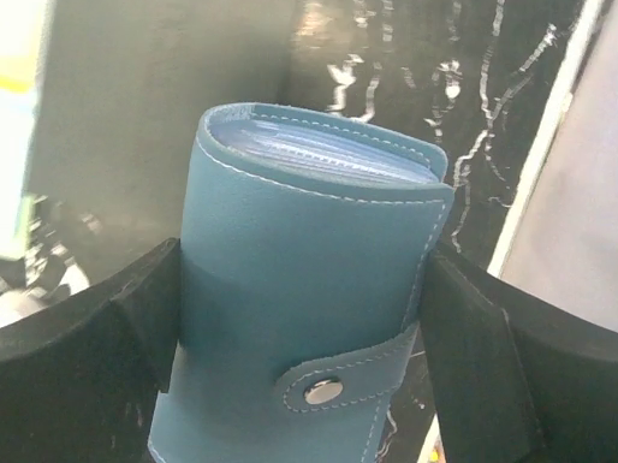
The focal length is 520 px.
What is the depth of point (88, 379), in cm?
7.8
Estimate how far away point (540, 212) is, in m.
0.295
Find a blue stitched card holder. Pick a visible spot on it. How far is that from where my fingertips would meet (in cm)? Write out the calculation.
Where the fingertips would meet: pixel (302, 247), depth ~ 14.9 cm
Blue stitched card holder: pixel (309, 284), depth ~ 11.6 cm
Ahead = object depth - fingertip depth = 11.6 - 14.9 = -3.3 cm
Right of the fingertips ~ 0.2 cm
Down from the fingertips ~ 0.4 cm
Total distance = sqrt(ahead**2 + right**2 + down**2) = sqrt((-3.3)**2 + 0.2**2 + 0.4**2) = 3.3 cm
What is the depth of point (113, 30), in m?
0.219
